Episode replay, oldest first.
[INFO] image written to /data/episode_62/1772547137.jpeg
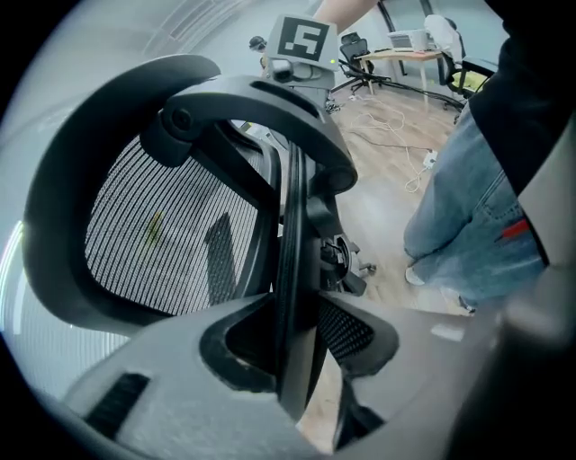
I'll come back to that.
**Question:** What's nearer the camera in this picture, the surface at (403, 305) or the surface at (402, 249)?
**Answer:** The surface at (403, 305) sits closer.

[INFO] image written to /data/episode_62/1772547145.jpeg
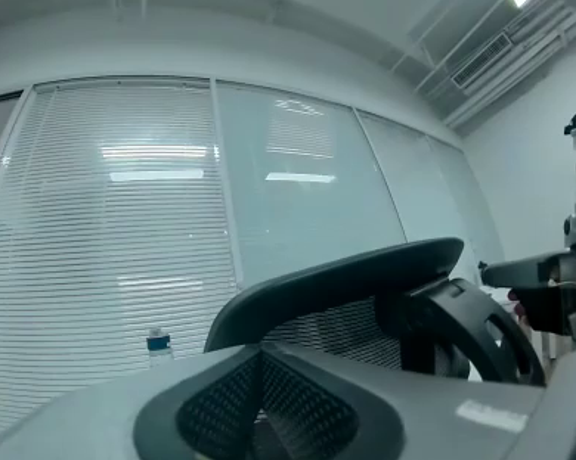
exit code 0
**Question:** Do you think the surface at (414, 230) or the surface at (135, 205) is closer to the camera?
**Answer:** The surface at (135, 205) is nearer.

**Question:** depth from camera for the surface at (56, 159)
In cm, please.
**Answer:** I'd estimate 65 cm.

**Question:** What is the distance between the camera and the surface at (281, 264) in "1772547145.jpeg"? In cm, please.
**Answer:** Its depth is about 94 cm.

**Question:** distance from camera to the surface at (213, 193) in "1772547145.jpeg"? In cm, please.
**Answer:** Close to 92 cm.

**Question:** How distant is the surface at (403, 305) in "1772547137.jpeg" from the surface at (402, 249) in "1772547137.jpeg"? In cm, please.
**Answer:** Best guess: 37 cm.

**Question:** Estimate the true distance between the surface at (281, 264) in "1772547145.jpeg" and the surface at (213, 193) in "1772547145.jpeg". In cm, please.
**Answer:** approx 42 cm

